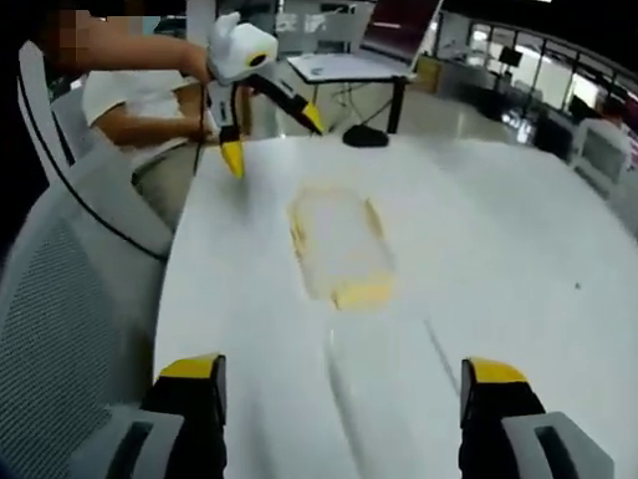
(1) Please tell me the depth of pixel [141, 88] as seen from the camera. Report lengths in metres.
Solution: 0.647
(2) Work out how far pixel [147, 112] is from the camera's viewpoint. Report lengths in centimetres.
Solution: 67.9
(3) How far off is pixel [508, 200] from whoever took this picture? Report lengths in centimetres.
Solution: 41.1
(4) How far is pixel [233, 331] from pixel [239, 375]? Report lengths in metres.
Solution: 0.046
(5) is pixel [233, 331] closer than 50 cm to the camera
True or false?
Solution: True
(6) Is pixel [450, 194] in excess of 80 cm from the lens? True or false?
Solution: False
